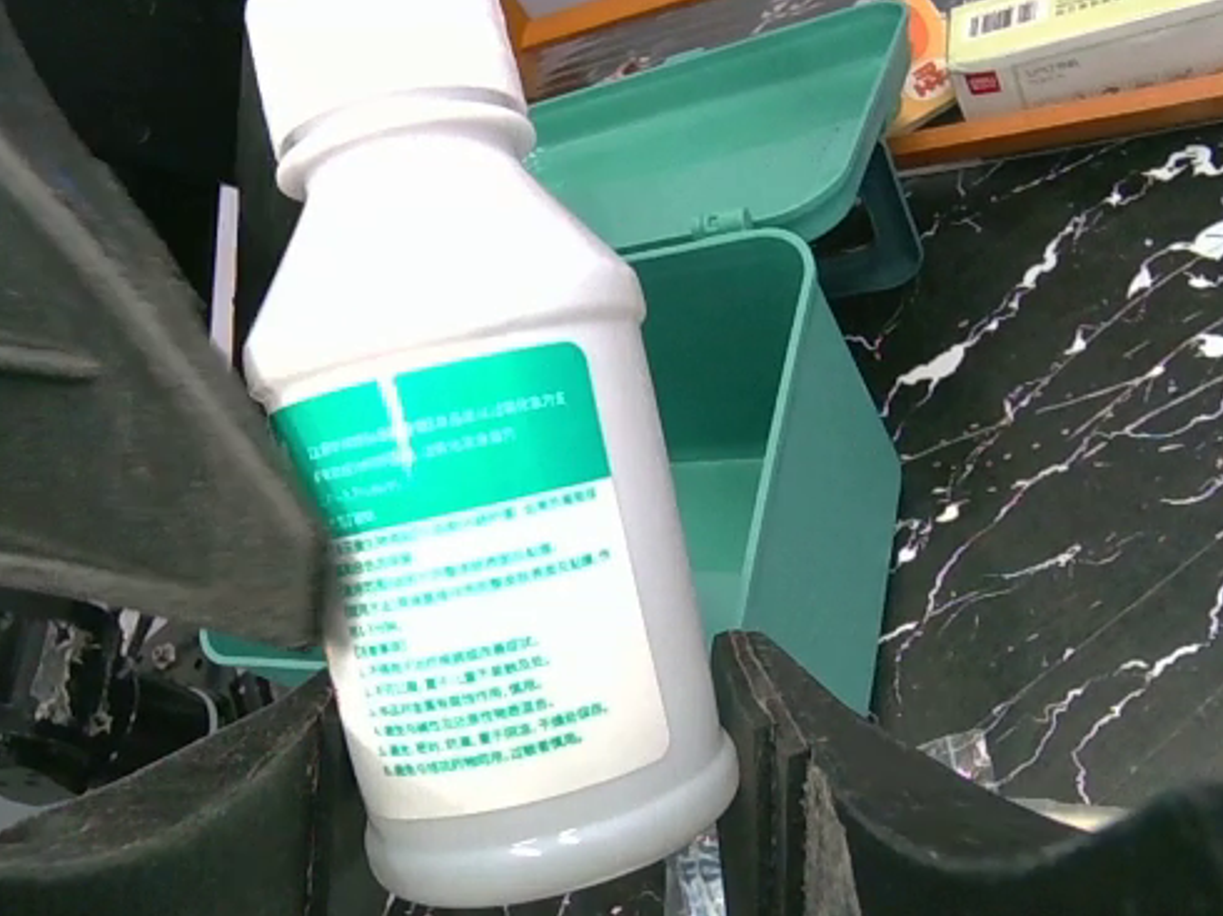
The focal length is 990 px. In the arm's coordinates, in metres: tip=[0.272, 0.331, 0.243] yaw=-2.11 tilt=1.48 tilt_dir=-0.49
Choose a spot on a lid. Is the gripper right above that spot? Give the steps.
Lid: pixel (370, 16)
Going straight down, the gripper lands at: (564, 646)
Offset right in the image ≈ 0.023 m (measured parallel to the ground, though from here the point appears left of the landing spot)
Offset up in the image ≈ 0.032 m
Image right, in the arm's axes = (cos(yaw), sin(yaw)) = (cos(-2.11), sin(-2.11)) = (-0.513, -0.858)
Image up, in the arm's axes = (-sin(yaw), cos(yaw)) = (0.858, -0.513)
Move = offset right · image right + offset up · image up = 0.023 · (-0.513, -0.858) + 0.032 · (0.858, -0.513) = (0.016, -0.036) m
New position = tip + move = (0.272, 0.331) + (0.016, -0.036) = (0.288, 0.295) m
Length of the move = √(0.016² + (-0.036)²) = 0.039 m
Lined up (within 0.02 m)? 0.039 ≥ 0.02, so no
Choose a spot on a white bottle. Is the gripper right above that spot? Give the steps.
White bottle: pixel (448, 365)
Going straight down, the gripper lands at: (564, 646)
Offset right in the image ≈ 0.024 m (measured parallel to the ground, though from here the point appears left of the landing spot)
Offset up in the image ≈ -0.003 m
Image right, in the arm's axes = (cos(yaw), sin(yaw)) = (cos(-2.11), sin(-2.11)) = (-0.513, -0.858)
Image up, in the arm's axes = (-sin(yaw), cos(yaw)) = (0.858, -0.513)
Move = offset right · image right + offset up · image up = 0.024 · (-0.513, -0.858) + (-0.003) · (0.858, -0.513) = (-0.015, -0.019) m
New position = tip + move = (0.272, 0.331) + (-0.015, -0.019) = (0.257, 0.312) m
Length of the move = √((-0.015)² + (-0.019)²) = 0.024 m
Lined up (within 0.02 m)? 0.024 ≥ 0.02, so no
